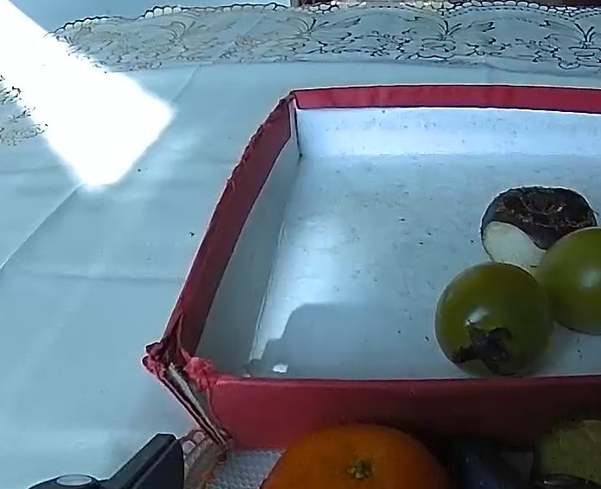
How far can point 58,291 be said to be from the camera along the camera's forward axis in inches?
9.58

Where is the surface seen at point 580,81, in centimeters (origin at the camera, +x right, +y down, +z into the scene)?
(18.2, -10.9, 39.3)

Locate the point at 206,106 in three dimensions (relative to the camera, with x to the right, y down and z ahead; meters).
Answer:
(-0.059, -0.088, 0.406)

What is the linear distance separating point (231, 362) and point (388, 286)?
0.07 metres

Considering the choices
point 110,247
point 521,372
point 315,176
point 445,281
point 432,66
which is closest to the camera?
point 521,372

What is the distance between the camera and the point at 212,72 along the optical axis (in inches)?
18.35

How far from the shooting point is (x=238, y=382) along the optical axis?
0.491 feet

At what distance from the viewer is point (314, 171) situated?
0.999ft

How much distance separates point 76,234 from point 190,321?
0.13 meters

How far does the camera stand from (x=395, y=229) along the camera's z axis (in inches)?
10.25

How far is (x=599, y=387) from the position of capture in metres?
0.14

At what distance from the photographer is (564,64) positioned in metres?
0.44

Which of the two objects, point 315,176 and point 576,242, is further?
point 315,176

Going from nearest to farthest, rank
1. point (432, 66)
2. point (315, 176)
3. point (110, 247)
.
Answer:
point (110, 247), point (315, 176), point (432, 66)

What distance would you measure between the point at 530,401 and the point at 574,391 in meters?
0.01

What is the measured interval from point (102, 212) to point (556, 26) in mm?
433

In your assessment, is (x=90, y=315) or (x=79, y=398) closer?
(x=79, y=398)

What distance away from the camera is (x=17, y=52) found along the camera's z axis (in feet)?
2.09

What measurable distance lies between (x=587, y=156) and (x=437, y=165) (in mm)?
77

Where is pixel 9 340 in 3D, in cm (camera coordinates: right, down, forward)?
(-10.6, 3.3, 22.0)

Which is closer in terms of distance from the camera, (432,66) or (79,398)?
(79,398)

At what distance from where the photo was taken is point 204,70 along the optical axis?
1.534 ft

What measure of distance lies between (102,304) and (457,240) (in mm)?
137
